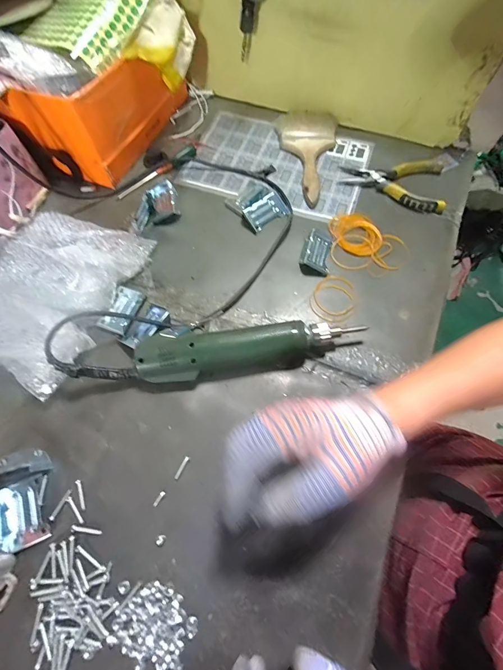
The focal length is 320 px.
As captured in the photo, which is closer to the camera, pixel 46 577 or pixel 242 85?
pixel 46 577

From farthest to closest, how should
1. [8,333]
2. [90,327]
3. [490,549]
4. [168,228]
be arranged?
1. [168,228]
2. [90,327]
3. [8,333]
4. [490,549]

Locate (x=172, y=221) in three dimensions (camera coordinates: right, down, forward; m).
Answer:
(-0.112, -0.160, 0.450)

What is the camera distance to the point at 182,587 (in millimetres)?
281

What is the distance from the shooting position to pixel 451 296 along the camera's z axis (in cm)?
123.3

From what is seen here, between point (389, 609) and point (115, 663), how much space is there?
0.934ft

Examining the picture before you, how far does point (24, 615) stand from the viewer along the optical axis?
272 millimetres

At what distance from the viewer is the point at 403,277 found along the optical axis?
40.8 cm

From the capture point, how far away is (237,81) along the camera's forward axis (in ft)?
1.752

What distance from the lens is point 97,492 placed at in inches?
12.32

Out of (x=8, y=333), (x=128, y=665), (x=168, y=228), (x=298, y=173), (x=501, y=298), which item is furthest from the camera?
(x=501, y=298)

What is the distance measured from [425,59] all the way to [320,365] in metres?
0.433

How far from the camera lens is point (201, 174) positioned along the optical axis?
49.0 cm

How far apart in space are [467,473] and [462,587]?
118 mm

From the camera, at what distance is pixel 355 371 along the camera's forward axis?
1.178 ft

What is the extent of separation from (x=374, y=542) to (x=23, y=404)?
0.384 meters

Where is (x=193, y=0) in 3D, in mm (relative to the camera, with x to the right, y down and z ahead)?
(-84, -488, 467)

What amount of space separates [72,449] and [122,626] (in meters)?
0.159

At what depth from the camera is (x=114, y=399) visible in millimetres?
349

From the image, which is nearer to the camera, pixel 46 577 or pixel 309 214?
pixel 46 577

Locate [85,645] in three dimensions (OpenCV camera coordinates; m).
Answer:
(-0.137, 0.256, 0.264)

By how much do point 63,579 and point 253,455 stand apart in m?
0.231
